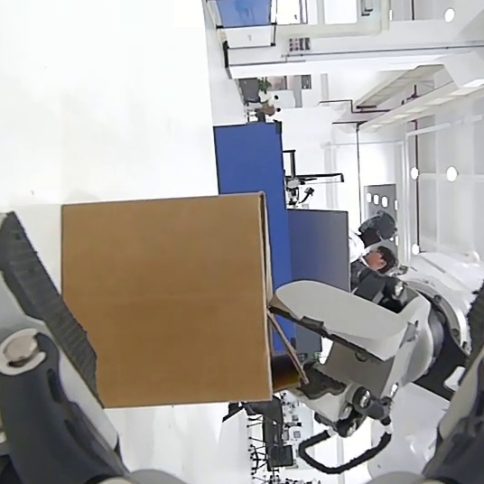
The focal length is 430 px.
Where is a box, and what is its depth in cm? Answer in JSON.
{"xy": [167, 283], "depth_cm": 17.3}
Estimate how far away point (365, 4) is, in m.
6.66
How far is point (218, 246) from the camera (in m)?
0.17
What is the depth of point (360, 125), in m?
7.45
